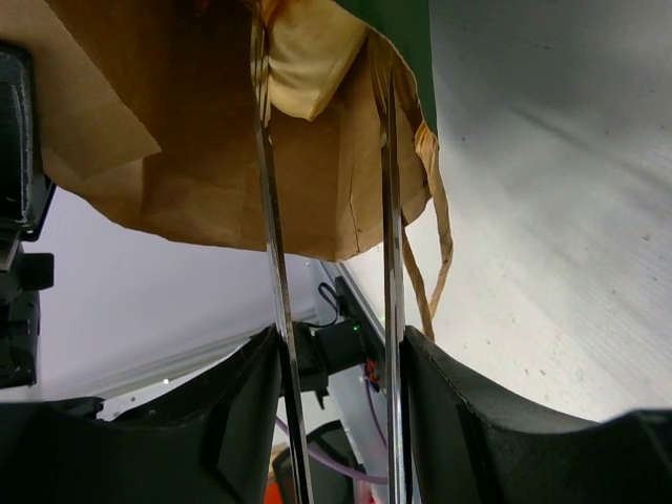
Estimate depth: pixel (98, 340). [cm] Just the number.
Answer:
70.7
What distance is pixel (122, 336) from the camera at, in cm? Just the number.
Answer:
72.4
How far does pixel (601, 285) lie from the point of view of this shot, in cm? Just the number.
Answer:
18.1
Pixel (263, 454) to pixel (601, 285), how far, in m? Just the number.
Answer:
0.159
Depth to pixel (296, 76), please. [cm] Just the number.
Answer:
16.7
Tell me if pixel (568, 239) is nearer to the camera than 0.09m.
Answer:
nope
